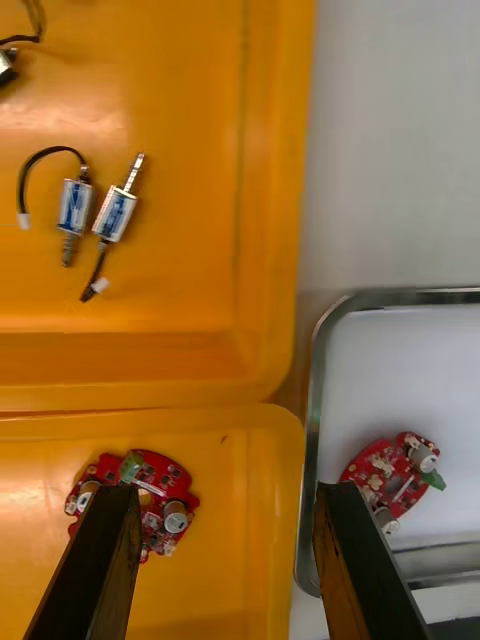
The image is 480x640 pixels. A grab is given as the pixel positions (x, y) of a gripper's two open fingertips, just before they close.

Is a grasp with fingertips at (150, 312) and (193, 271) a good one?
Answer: No

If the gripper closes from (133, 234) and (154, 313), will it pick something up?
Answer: No

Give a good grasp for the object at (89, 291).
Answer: [[82, 266], [115, 300]]

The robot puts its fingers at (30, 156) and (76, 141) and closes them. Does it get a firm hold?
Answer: No

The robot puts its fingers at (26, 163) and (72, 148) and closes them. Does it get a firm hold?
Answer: No

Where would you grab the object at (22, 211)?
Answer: [[7, 205], [53, 192]]

